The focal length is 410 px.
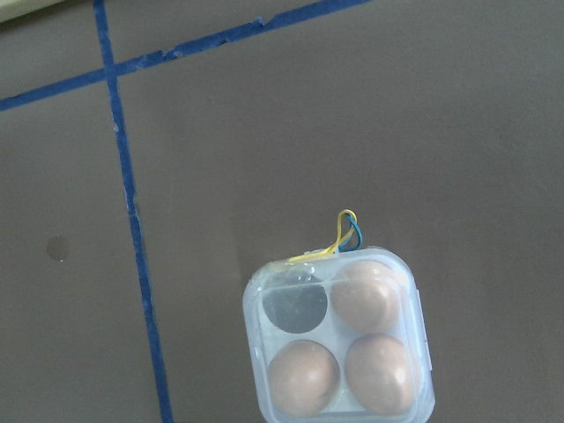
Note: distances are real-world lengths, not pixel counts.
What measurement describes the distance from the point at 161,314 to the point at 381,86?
0.782 feet

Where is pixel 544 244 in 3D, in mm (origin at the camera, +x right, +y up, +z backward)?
(164, -22, -256)

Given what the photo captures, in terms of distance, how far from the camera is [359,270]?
242 millimetres

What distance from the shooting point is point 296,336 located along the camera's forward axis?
26.9cm

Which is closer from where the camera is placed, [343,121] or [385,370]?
[385,370]

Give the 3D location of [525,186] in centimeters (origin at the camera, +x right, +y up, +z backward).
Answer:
(15.3, 1.5, -25.8)

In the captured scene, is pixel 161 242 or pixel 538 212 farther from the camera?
pixel 161 242

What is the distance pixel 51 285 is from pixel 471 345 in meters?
0.33

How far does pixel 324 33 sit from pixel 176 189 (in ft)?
0.52

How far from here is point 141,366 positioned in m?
0.33

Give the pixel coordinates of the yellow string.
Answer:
[339,242]

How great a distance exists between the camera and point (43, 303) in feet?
1.16

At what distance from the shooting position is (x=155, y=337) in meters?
0.33

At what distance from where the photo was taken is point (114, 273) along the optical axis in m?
0.33

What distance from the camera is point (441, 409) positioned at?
273 millimetres

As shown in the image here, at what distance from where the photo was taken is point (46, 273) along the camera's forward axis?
35.0 centimetres

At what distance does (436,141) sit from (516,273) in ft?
0.33

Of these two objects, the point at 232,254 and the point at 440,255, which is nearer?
the point at 440,255
